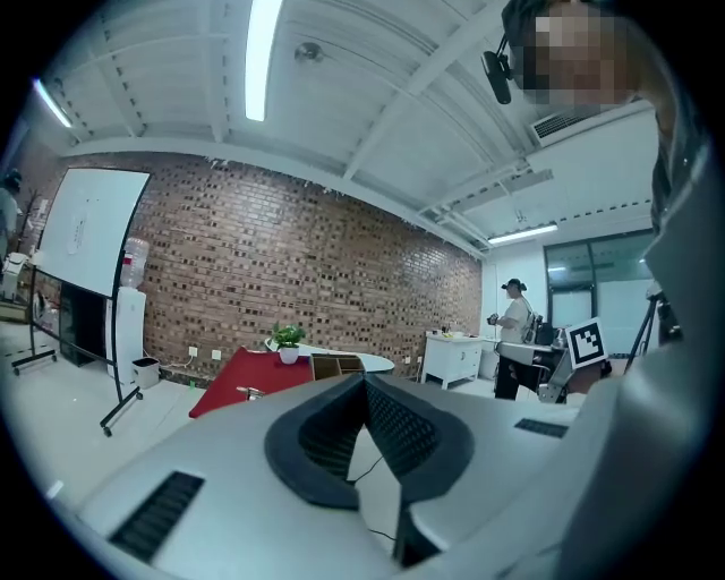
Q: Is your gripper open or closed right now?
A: It looks partly open.
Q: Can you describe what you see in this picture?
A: A fisheye view over a gripper shows a room with a brick wall, a whiteboard on a wheeled stand, a potted plant by a red surface, a white cabinet and a few people.
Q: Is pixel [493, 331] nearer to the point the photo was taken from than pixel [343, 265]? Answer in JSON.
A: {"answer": false}
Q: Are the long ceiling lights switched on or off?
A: The long ceiling lights are switched on.
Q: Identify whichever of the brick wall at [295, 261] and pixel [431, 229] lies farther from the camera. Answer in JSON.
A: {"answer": "pixel [431, 229]"}
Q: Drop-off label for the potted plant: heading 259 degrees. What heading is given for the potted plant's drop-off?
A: 259 degrees
